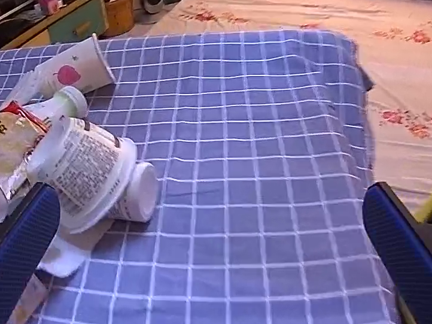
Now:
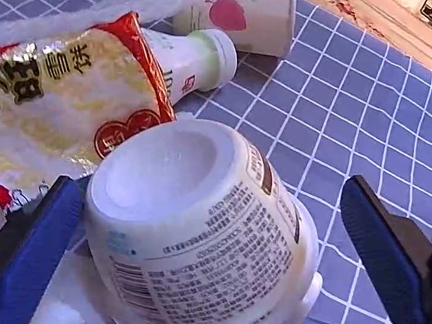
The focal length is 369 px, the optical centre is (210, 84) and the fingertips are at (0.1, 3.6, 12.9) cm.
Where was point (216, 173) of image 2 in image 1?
[63, 132]
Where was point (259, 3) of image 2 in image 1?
[80, 59]
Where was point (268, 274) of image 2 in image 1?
[104, 161]
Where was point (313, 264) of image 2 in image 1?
[137, 157]
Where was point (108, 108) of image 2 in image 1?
[22, 143]
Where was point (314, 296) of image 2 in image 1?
[142, 169]
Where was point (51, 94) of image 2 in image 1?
out of view
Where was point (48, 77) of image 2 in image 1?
out of view
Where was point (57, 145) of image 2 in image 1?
[9, 169]
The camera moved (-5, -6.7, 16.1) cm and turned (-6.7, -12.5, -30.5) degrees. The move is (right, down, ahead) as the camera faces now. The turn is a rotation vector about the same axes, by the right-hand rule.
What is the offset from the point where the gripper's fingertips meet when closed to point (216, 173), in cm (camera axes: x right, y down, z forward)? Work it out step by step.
Match in image 1: (63, 132)
Lens distortion: significant, but it mostly cancels in the depth
Corrected for the turn = (63, 132) rotated by (6.7, 12.5, 30.5) degrees = (154, 33)
Shift in y = 33 - 173 = -140 px
Pixels from centre = 33 - 84 = -51 px
Depth = (focal length * move down - pixels from centre * move ahead) / shift = (369 * (-6.7) - (-51) * 16.1) / (-140) = (-2472.3 - (-821.1)) / (-140) = -1651.2 / (-140) = 11.8 cm
Right of the camera = (x - centre x) * depth / focal length = (216 - 210) * 11.8 / 369 = 0.2 cm
Down from the camera = (y - centre y) * depth / focal length = (173 - 84) * 11.8 / 369 = 2.8 cm
From the fingertips = (right, down, depth) - fingertips = (0.2, 2.8, 11.8) - (0.1, 3.6, 12.9) = (0.1, -0.8, -1.1) cm
Between the fingers? yes
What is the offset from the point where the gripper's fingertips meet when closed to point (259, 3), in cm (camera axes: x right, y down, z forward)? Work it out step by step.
Match in image 1: (80, 59)
Lens distortion: too large to triangulate
Depth: about 24.9 cm
Right of the camera: about 3.4 cm
Down from the camera: about -5.6 cm
From the fingertips = (right, down, depth) - fingertips = (3.4, -5.6, 24.9) - (0.1, 3.6, 12.9) = (3.3, -9.2, 12.0) cm
Between the fingers? no
